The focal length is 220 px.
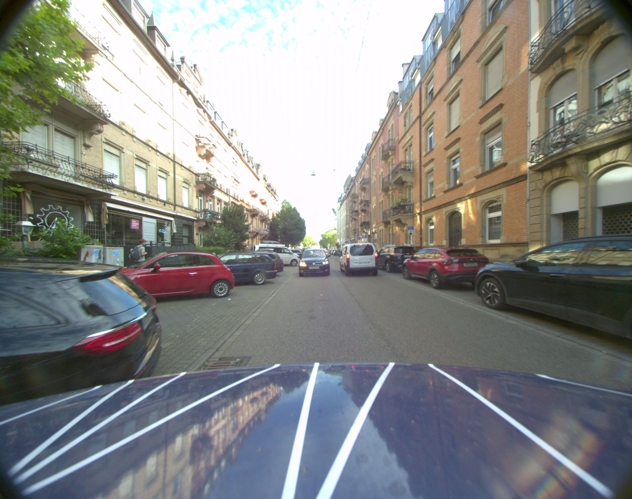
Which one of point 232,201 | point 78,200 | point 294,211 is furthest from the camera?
point 294,211

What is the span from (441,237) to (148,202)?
2020cm

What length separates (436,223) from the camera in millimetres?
14974

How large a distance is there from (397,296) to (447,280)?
67.1 inches

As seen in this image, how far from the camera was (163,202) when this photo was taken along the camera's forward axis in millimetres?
17072

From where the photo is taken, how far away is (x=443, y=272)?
743 cm

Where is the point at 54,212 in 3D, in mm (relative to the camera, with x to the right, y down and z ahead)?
(-14382, -2141, 12164)

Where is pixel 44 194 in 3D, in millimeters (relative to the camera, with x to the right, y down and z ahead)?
(-11661, -2440, 9481)

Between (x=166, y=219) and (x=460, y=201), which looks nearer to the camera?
(x=460, y=201)

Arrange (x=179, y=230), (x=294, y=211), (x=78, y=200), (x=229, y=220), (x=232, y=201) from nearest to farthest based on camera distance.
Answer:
(x=78, y=200)
(x=179, y=230)
(x=229, y=220)
(x=232, y=201)
(x=294, y=211)

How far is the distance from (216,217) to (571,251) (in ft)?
83.7

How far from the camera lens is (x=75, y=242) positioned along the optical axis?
7260mm

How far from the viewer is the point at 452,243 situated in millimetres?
13815

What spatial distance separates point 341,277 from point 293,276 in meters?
3.29

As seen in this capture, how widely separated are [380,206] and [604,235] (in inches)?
849

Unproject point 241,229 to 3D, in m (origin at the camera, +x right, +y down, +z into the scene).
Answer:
(-8.03, -2.38, 23.68)

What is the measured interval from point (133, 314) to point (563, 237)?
12.1 meters

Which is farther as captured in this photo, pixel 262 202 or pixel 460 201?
pixel 262 202

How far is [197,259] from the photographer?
6826 mm

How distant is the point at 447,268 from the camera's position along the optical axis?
7302 mm

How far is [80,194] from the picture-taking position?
10.9 metres

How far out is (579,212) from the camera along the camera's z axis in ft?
22.4

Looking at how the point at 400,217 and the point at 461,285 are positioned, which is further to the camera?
the point at 400,217
